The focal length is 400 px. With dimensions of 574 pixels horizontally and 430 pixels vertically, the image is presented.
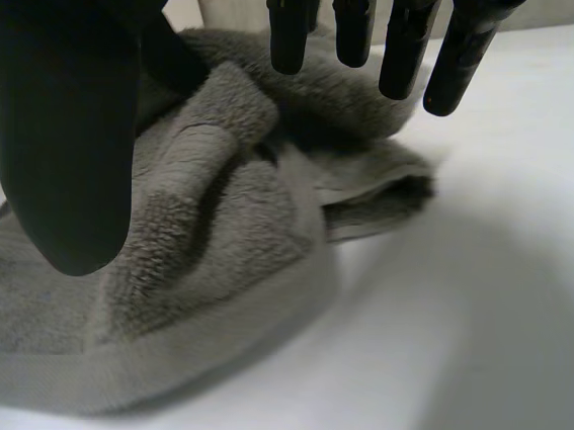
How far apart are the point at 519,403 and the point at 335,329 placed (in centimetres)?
5.8

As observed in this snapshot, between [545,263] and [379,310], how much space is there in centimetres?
6.3

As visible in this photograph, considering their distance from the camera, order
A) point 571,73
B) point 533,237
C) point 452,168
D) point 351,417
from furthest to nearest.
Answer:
point 571,73, point 452,168, point 533,237, point 351,417

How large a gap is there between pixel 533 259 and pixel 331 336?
0.265ft

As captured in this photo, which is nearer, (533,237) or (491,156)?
(533,237)

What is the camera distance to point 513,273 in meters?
0.148

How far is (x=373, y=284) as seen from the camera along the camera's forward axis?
0.158 metres

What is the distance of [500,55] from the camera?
0.451 meters

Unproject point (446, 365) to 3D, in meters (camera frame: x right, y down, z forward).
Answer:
(0.049, 0.046, 0.124)

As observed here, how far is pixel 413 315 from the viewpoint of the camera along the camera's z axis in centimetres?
14.2

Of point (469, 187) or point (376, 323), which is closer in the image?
point (376, 323)

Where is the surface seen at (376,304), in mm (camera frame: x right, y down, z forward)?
(33, 33, 150)

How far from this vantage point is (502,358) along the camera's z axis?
0.401 feet

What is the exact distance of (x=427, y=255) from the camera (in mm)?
164

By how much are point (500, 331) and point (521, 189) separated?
0.297 ft

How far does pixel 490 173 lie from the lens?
210 millimetres

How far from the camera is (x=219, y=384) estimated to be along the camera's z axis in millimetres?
135

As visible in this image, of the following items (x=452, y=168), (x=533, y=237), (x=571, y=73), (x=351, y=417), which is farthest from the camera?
(x=571, y=73)

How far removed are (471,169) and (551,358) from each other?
0.122m

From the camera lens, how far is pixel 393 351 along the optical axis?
0.436 ft

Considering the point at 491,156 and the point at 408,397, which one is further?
the point at 491,156

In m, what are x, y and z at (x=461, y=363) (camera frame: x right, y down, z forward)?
(0.053, 0.045, 0.124)

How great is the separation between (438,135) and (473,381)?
191mm
